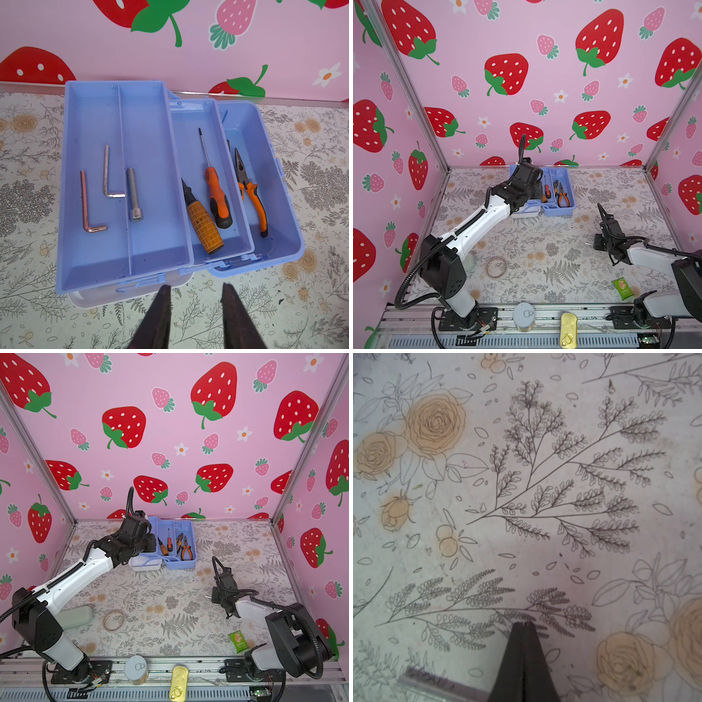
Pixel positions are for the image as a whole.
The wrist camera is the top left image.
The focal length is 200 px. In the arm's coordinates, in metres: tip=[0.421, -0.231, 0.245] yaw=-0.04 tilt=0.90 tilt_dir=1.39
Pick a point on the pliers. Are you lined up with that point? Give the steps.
Pliers: at (254, 196)
Going straight down, the gripper lands at: (169, 283)
Offset right in the picture ~ 0.149 m
Offset up in the picture ~ 0.132 m
Picture right, in the arm's axes = (cos(yaw), sin(yaw)) = (cos(-0.04), sin(-0.04)) = (0.999, -0.040)
Picture up, in the arm's axes = (-sin(yaw), cos(yaw)) = (0.040, 0.999)
Move = offset right * picture right + offset up * picture up = 0.149 * (0.999, -0.040) + 0.132 * (0.040, 0.999) = (0.154, 0.126) m
Goal = tip + move = (0.421, -0.231) + (0.154, 0.126) = (0.575, -0.105) m
Distance to move = sqrt(0.154**2 + 0.126**2) = 0.199 m
Lined up (within 0.02 m)? 0.199 >= 0.02, so no
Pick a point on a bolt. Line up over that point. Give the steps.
Bolt: at (133, 193)
Going straight down, the gripper lands at: (169, 283)
Offset right in the picture ~ -0.052 m
Offset up in the picture ~ 0.088 m
Picture right, in the arm's axes = (cos(yaw), sin(yaw)) = (cos(-0.04), sin(-0.04)) = (0.999, -0.040)
Picture up, in the arm's axes = (-sin(yaw), cos(yaw)) = (0.040, 0.999)
Move = offset right * picture right + offset up * picture up = -0.052 * (0.999, -0.040) + 0.088 * (0.040, 0.999) = (-0.048, 0.090) m
Goal = tip + move = (0.421, -0.231) + (-0.048, 0.090) = (0.373, -0.141) m
Distance to move = sqrt((-0.048)**2 + 0.090**2) = 0.102 m
Already lined up (within 0.02 m)? 0.102 >= 0.02, so no
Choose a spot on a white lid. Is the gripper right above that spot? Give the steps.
White lid: at (95, 298)
Going straight down, the gripper lands at: (169, 283)
Offset right in the picture ~ -0.092 m
Offset up in the picture ~ -0.015 m
Picture right, in the arm's axes = (cos(yaw), sin(yaw)) = (cos(-0.04), sin(-0.04)) = (0.999, -0.040)
Picture up, in the arm's axes = (-sin(yaw), cos(yaw)) = (0.040, 0.999)
Move = offset right * picture right + offset up * picture up = -0.092 * (0.999, -0.040) + (-0.015) * (0.040, 0.999) = (-0.093, -0.011) m
Goal = tip + move = (0.421, -0.231) + (-0.093, -0.011) = (0.328, -0.242) m
Distance to move = sqrt((-0.093)**2 + (-0.011)**2) = 0.094 m
Lined up (within 0.02 m)? 0.094 >= 0.02, so no
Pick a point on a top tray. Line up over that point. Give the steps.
Top tray: at (150, 168)
Going straight down, the gripper lands at: (169, 283)
Offset right in the picture ~ -0.037 m
Offset up in the picture ~ 0.123 m
Picture right, in the arm's axes = (cos(yaw), sin(yaw)) = (cos(-0.04), sin(-0.04)) = (0.999, -0.040)
Picture up, in the arm's axes = (-sin(yaw), cos(yaw)) = (0.040, 0.999)
Move = offset right * picture right + offset up * picture up = -0.037 * (0.999, -0.040) + 0.123 * (0.040, 0.999) = (-0.032, 0.124) m
Goal = tip + move = (0.421, -0.231) + (-0.032, 0.124) = (0.389, -0.107) m
Distance to move = sqrt((-0.032)**2 + 0.124**2) = 0.128 m
Already lined up (within 0.02 m)? 0.128 >= 0.02, so no
